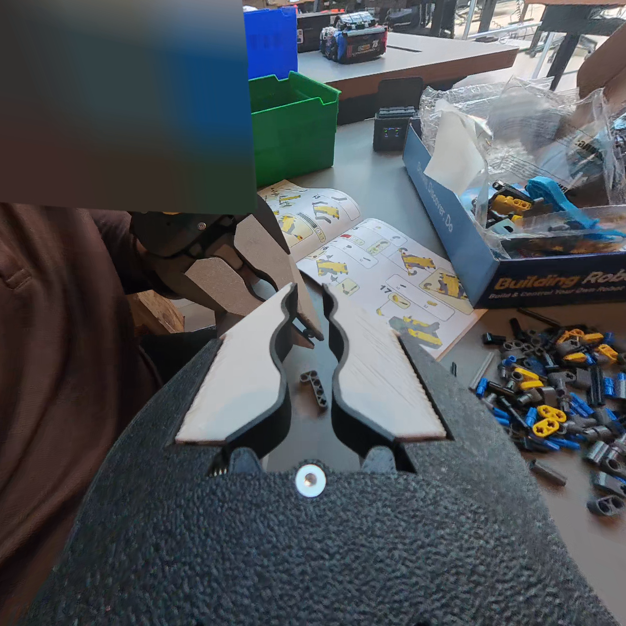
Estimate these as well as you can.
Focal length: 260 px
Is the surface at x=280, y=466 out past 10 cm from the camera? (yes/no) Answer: Yes
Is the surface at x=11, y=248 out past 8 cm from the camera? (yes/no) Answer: Yes
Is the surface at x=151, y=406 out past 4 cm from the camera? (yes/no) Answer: Yes
